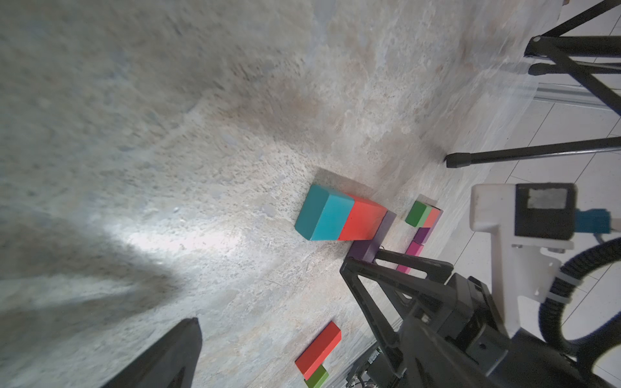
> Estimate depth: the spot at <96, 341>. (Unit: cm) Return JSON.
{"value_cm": 8.3}
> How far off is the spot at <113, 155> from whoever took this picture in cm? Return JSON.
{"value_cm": 6.3}
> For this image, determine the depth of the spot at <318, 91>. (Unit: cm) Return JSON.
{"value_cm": 10.3}
